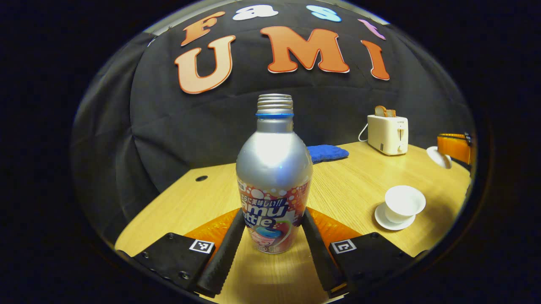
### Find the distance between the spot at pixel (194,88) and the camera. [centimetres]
40.2 cm.

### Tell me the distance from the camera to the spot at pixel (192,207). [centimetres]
26.4 cm.

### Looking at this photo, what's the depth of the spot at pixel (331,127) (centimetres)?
52.5 cm.

